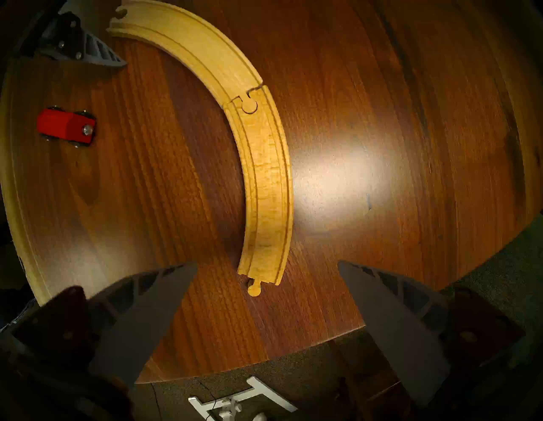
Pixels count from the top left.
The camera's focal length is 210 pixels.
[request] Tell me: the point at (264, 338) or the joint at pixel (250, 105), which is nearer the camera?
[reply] The joint at pixel (250, 105)
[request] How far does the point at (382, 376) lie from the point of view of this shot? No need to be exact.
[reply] About 74 centimetres
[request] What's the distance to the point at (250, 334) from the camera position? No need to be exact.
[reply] About 20 centimetres
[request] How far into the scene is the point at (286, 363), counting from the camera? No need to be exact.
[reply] About 111 centimetres
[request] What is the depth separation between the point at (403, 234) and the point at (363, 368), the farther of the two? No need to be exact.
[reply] About 96 centimetres
